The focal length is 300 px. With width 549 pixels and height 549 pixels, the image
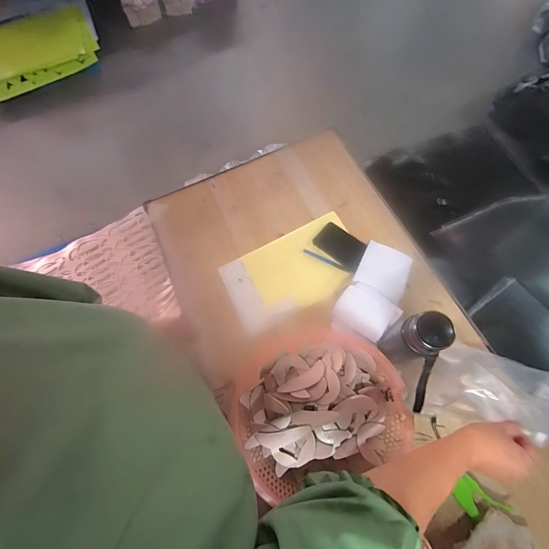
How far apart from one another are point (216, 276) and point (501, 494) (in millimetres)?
757

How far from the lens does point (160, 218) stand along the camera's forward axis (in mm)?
862

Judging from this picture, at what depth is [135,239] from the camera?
150.8 centimetres

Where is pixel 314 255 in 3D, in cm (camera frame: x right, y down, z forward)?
(10.6, -5.0, 78.6)

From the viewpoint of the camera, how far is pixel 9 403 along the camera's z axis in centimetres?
18.4

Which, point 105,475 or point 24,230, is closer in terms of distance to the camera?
point 105,475

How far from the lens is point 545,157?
5.676 ft

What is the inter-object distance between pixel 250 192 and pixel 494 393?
0.734 metres

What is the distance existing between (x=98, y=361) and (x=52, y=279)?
0.710 ft

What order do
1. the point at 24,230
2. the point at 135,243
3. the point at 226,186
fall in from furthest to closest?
the point at 24,230 > the point at 135,243 > the point at 226,186

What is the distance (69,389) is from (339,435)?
48.1 cm

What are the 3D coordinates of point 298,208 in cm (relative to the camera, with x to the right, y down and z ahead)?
(6.8, -18.9, 85.6)

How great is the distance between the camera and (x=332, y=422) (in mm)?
558

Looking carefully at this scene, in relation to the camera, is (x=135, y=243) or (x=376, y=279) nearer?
(x=376, y=279)

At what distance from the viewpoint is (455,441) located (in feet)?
1.335

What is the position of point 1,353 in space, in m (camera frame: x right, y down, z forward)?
(-0.185, 0.053, 0.202)

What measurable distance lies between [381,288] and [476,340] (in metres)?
0.241

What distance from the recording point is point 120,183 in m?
2.035

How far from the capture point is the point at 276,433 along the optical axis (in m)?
0.574

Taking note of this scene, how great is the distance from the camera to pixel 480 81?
6.165ft

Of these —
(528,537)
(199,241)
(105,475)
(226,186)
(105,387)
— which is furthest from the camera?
(226,186)

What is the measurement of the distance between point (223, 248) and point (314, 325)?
0.325 m
